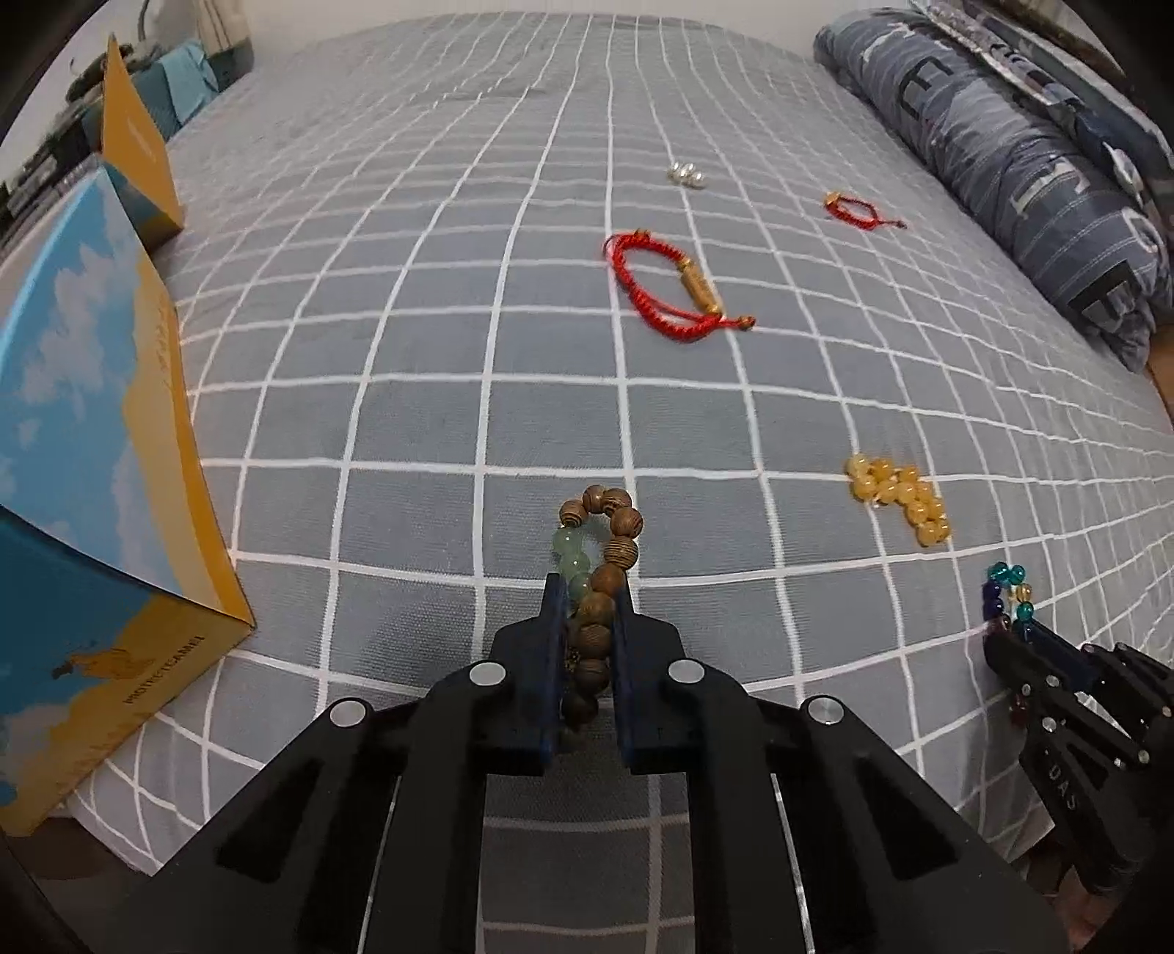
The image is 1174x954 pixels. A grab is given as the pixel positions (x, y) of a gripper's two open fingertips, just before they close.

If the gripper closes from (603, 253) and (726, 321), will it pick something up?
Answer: No

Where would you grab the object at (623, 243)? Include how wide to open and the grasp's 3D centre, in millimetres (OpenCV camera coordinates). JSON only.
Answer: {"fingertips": [[599, 303], [715, 271]], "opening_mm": 69, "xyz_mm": [36, -91, 193]}

